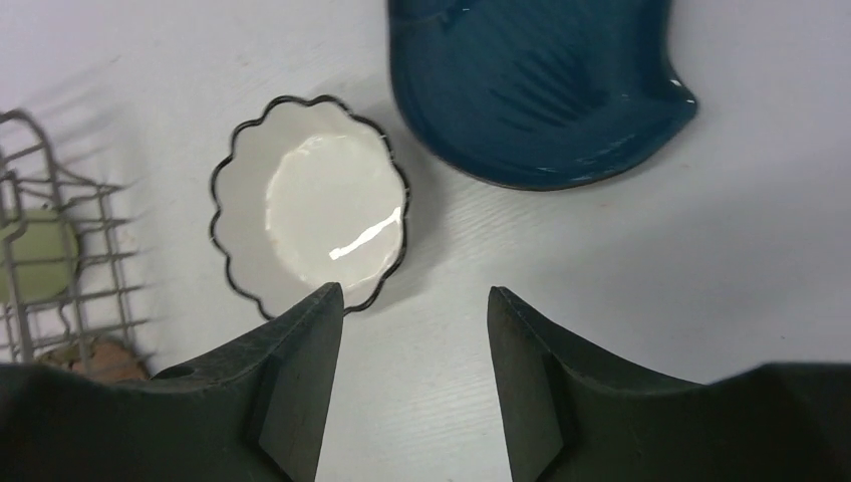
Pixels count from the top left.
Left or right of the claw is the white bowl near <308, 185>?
left
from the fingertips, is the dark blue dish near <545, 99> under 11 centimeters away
no
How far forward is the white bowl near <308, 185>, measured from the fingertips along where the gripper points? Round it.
0.14 meters
